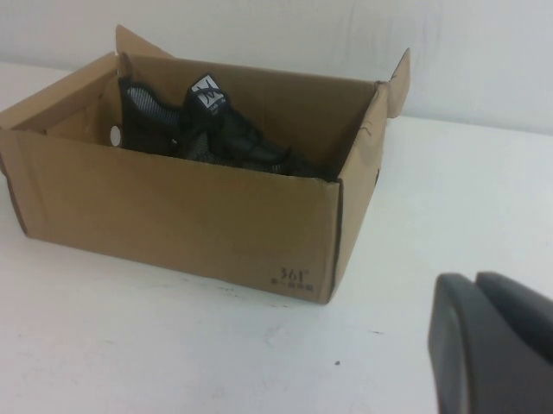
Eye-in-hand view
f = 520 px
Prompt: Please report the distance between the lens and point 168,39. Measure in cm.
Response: 85.7cm.

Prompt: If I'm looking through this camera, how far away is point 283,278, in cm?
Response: 44.8cm.

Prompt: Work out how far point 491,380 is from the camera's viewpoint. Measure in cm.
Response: 7.6cm.

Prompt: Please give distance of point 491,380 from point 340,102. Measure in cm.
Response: 51.5cm.

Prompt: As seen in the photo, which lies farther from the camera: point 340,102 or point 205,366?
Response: Point 340,102.

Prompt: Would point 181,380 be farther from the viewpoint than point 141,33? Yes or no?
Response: No.

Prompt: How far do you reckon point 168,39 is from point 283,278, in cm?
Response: 56.2cm.

